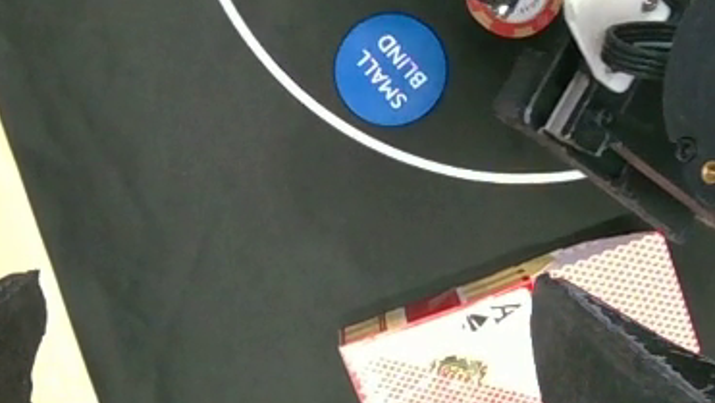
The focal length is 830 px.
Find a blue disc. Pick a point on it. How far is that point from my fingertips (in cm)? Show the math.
Where the fingertips would meet: at (286, 290), depth ≈ 14.8 cm
Blue disc: at (388, 58), depth ≈ 36.2 cm
Forward = object depth - fingertip depth = 36.2 - 14.8 = 21.4 cm
Right of the fingertips ≈ 3.3 cm
Down from the fingertips ≈ -6.6 cm
Total distance = √(forward² + right² + down²) = √(21.4² + 3.3² + (-6.6)²) = 22.6 cm
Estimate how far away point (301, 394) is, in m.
0.40
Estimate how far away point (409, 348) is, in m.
0.37
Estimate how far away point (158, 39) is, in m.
0.37
